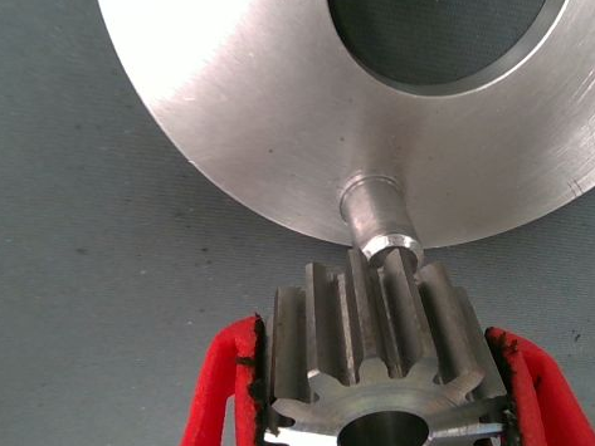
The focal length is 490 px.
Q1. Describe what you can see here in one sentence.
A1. Red gripper fingers hold a toothed metal gear near a short steel peg on a round metal plate with a hole in its middle, which lies on a dark grey surface.

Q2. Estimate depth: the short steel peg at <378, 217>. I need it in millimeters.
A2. 108 millimeters

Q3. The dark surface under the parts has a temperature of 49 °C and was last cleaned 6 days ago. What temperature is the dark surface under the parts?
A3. 49 °C

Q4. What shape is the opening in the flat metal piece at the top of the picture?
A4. Round

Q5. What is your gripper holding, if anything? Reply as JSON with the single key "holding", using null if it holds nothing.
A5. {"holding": "metal gear"}

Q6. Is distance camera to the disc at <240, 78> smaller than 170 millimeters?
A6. yes

